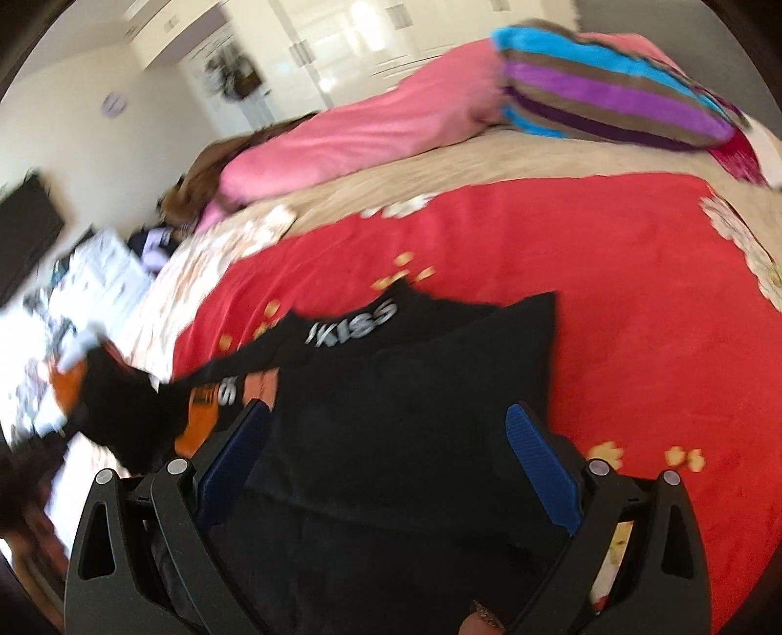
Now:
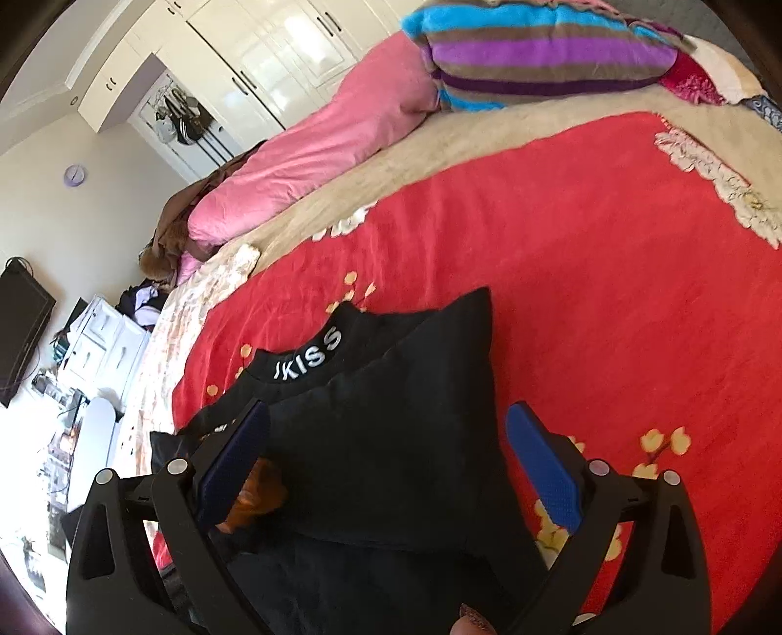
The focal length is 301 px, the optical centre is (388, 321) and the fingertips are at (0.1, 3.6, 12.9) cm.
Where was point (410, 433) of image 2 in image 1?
[462, 418]
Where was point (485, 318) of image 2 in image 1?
[550, 323]
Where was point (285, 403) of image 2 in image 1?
[317, 370]
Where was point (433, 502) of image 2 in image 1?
[477, 489]
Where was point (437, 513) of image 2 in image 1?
[481, 500]
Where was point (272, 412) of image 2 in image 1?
[300, 376]
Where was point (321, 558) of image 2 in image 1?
[332, 534]
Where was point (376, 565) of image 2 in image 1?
[398, 547]
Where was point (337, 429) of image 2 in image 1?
[380, 404]
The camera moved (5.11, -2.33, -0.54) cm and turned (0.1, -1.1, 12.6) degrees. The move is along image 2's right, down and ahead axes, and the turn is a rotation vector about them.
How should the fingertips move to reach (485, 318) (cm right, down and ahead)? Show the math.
Match in image 1: (550, 323)
Lens distortion: too large to triangulate
Depth ≈ 18.5 cm
Right of the camera ≈ 6.2 cm
Down from the camera ≈ -0.2 cm
From the fingertips = (right, down, depth) - fingertips = (6.2, -0.2, 18.5) - (0.1, 3.6, 12.9) = (6.1, -3.8, 5.6) cm
Between the fingers? no
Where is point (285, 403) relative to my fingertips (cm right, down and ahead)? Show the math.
Match in image 1: (317, 370)
Lens distortion: too large to triangulate
Depth ≈ 26.8 cm
Right of the camera ≈ -9.9 cm
Down from the camera ≈ 7.9 cm
From the fingertips = (right, down, depth) - fingertips = (-9.9, 7.9, 26.8) - (0.1, 3.6, 12.9) = (-10.0, 4.3, 13.9) cm
Between the fingers? no
